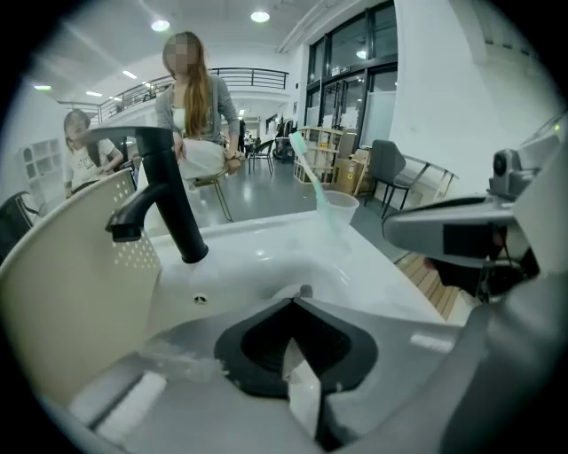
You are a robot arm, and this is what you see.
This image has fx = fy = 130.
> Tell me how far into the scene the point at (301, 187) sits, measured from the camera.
Maybe 79 in.
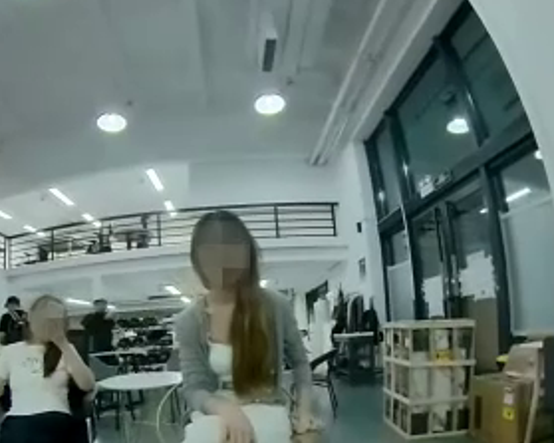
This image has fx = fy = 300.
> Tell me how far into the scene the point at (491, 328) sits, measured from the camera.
Maybe 110 in.
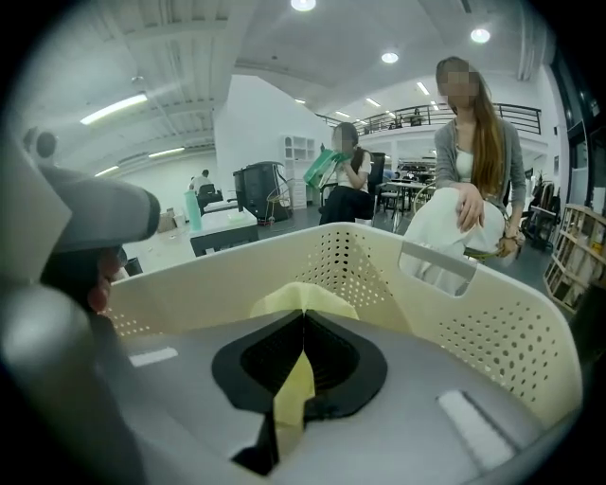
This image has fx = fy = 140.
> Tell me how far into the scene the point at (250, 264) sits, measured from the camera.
Maybe 6 in.
